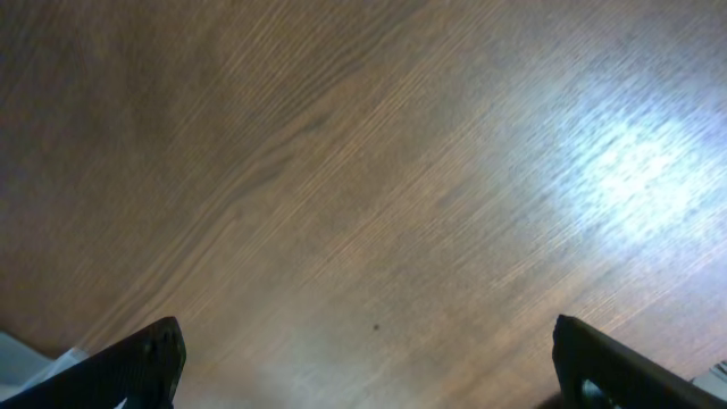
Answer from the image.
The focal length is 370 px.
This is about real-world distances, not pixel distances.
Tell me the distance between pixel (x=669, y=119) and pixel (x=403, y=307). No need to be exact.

approximately 23 centimeters

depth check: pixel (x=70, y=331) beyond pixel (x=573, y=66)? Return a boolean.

true

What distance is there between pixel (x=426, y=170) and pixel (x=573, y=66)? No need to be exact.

approximately 11 centimeters

